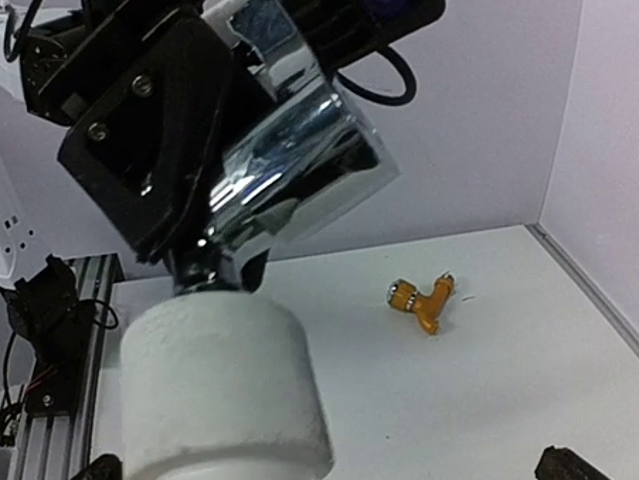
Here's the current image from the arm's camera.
1. Along the camera's viewing axis, how much farther is pixel 561,55 than pixel 92,419 (inches)? Digits only.
6.7
2. What depth does the camera see pixel 604,228 at (inches)? Digits only.
26.8
3. need distance pixel 604,228 to pixel 561,55
Answer in inches. Digits only.
11.2
4. what is distance of pixel 377,116 to the camera
Answer in inches. Digits only.
26.9
5. is pixel 310,278 behind pixel 235,313 depth-wise
(Y/N)
Y
6. Tell me how far it is between pixel 235,313 and pixel 469,183. Answer in inches. Digits only.
29.7
7. I'm wondering how far pixel 92,419 is from pixel 377,116. Answer in inches. Digits only.
21.8
